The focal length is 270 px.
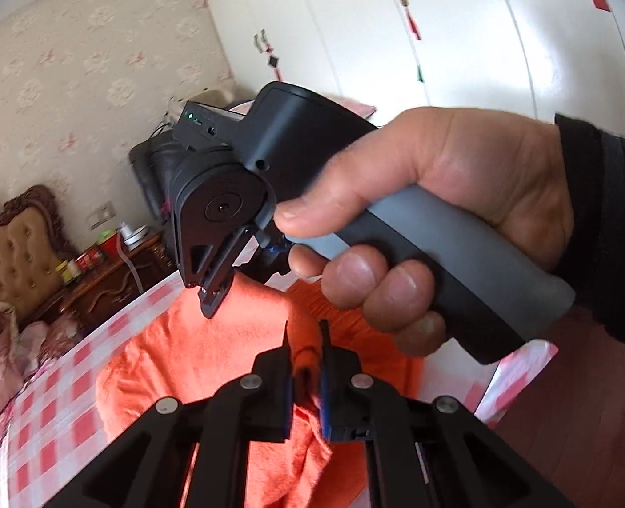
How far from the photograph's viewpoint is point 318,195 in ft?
0.286

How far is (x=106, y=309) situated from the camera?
88.5 centimetres

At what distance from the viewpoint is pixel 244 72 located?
4.592ft

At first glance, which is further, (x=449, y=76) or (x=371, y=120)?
(x=371, y=120)

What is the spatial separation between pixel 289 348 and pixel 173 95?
173.9cm

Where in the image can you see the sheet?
[52,413]

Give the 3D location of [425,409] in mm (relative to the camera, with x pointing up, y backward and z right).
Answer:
(-48, -70, 35)

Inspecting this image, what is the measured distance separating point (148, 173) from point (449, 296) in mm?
1383

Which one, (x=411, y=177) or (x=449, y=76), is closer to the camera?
(x=411, y=177)

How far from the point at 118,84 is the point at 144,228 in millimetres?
914

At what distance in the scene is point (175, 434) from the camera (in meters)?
0.056

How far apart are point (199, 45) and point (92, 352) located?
71.56 inches

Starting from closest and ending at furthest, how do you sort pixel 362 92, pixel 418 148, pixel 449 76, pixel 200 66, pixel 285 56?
pixel 418 148, pixel 449 76, pixel 362 92, pixel 285 56, pixel 200 66

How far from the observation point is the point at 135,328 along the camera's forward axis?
408mm

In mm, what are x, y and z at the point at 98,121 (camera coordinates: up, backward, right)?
(739, -1024, -1170)

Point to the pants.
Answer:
(203, 360)

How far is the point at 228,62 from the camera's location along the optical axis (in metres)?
1.435

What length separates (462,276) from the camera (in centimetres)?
7.4

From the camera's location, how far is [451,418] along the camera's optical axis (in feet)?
0.198
